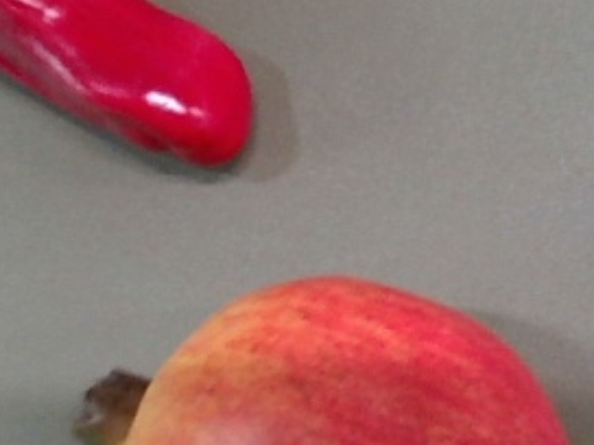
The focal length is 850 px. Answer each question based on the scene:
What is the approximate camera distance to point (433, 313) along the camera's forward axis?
5.22 inches

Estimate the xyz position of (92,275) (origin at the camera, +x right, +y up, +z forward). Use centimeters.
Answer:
(-4.8, -1.3, 20.6)

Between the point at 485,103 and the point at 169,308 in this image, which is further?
the point at 169,308

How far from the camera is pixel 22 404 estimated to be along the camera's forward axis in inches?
8.21

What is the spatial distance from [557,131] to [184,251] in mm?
87

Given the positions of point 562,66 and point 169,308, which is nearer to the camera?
point 562,66

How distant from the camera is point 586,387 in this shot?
16.1 cm

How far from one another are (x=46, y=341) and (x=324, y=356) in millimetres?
107

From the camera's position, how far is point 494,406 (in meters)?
0.12

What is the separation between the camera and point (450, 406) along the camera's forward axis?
0.388 feet

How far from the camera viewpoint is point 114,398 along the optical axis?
0.572ft

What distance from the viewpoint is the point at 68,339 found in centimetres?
20.7

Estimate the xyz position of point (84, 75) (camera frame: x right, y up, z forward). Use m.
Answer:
(-0.041, 0.028, 0.172)

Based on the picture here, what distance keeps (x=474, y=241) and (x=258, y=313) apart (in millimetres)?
59

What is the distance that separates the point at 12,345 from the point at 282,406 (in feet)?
0.38

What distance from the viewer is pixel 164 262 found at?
0.20m

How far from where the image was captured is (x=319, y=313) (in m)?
0.13

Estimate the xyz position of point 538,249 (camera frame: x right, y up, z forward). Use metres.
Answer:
(0.049, -0.006, 0.168)

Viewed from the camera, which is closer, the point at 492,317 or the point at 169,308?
the point at 492,317

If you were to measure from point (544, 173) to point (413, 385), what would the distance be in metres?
0.07

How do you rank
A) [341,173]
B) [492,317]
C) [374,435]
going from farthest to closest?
[341,173], [492,317], [374,435]

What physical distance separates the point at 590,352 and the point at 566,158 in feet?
0.13

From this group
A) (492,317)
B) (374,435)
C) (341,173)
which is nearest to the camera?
(374,435)
